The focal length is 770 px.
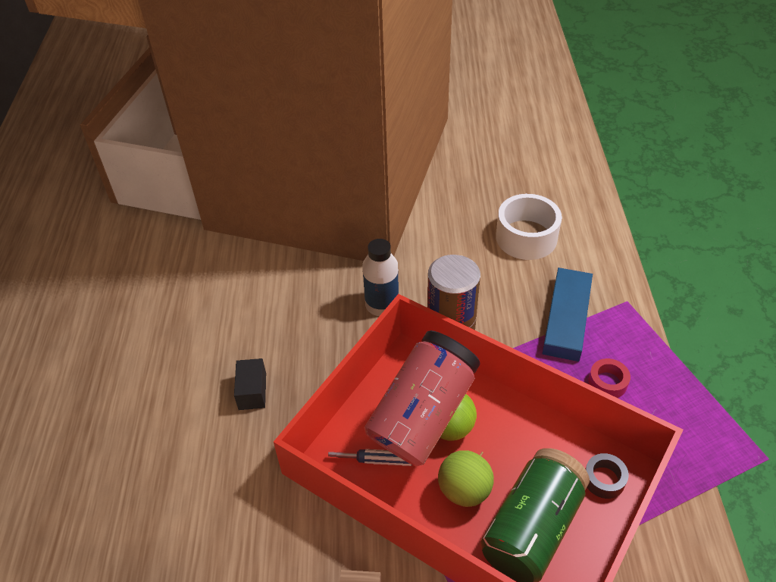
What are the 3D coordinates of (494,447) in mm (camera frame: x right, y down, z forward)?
(129, 190, 937)

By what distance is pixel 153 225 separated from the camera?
121.6 cm

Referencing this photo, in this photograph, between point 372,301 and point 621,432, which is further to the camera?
point 372,301

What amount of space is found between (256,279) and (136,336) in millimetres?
187

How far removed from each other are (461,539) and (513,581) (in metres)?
0.112

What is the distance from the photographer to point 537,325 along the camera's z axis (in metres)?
1.064

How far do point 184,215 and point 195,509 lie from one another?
49.9cm

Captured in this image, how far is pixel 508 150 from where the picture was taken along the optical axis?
4.316 feet

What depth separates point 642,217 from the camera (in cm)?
214.9

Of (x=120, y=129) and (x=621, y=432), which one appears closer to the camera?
(x=621, y=432)

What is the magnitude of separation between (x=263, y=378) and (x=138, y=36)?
0.943m

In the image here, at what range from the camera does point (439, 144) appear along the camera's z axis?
4.368 feet

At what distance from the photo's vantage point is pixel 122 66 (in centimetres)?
151.8

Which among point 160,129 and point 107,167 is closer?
point 107,167

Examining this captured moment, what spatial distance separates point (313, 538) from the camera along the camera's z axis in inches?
34.31

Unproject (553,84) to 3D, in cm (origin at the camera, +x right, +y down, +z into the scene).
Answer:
(30.9, -38.5, 143.9)

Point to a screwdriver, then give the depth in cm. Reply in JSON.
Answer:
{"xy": [372, 457], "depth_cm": 91.5}

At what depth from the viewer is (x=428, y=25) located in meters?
1.079
